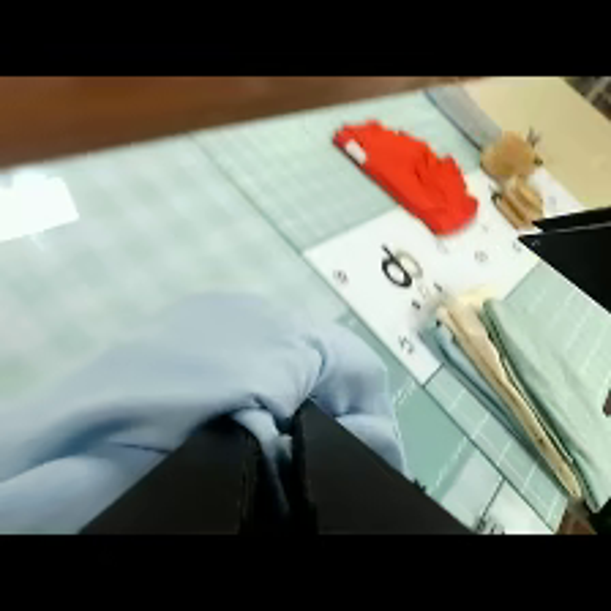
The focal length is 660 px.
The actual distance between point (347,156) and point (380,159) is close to 7.3 centimetres.
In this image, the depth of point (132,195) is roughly 82.3 centimetres.
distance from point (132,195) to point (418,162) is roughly 68.3 centimetres
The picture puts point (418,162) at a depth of 130.5 centimetres.
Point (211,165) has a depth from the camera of 95.4 centimetres.
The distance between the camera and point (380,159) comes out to 123.3 centimetres.
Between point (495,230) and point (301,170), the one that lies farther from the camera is point (495,230).
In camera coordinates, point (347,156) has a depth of 119.9 centimetres.
